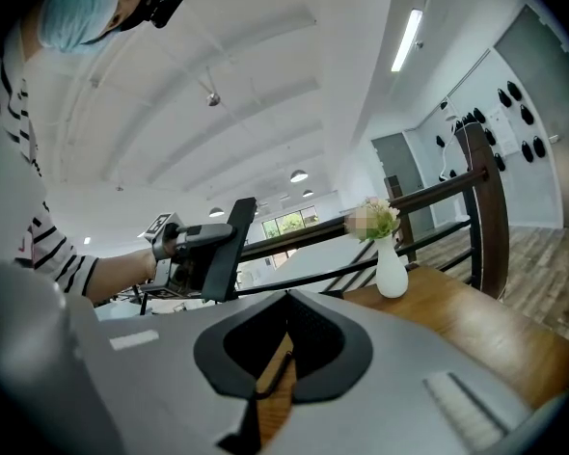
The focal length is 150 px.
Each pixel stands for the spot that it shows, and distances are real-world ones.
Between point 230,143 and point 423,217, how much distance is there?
16.875ft

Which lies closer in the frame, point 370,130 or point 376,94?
point 376,94

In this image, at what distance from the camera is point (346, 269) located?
2.009 ft

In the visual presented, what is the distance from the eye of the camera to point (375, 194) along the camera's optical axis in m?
2.763

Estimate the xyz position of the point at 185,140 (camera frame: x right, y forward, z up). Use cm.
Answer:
(-248.6, 290.7, 214.3)

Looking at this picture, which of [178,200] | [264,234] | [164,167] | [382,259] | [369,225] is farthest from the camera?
[264,234]

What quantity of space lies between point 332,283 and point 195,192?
5.698 m

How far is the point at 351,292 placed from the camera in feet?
1.678

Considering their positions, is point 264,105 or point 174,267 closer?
point 174,267

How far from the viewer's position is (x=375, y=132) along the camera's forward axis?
2614mm

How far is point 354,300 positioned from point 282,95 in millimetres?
3786

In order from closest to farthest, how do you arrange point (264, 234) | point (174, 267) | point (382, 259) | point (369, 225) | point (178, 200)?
point (174, 267), point (369, 225), point (382, 259), point (178, 200), point (264, 234)

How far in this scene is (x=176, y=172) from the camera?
12.560ft

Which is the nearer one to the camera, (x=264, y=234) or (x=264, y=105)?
(x=264, y=105)

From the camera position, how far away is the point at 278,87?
2.282 metres

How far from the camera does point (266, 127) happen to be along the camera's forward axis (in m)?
3.369

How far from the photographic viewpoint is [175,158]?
331.9 cm

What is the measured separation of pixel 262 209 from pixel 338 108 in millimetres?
5262

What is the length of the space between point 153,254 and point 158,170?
5.120 metres

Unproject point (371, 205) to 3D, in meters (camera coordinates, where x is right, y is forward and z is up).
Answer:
(0.222, 0.335, 0.054)

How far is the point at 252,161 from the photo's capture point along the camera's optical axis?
14.818ft

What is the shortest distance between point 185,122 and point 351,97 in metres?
3.312

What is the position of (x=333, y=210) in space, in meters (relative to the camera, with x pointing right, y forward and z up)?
(2.071, 5.997, 0.711)
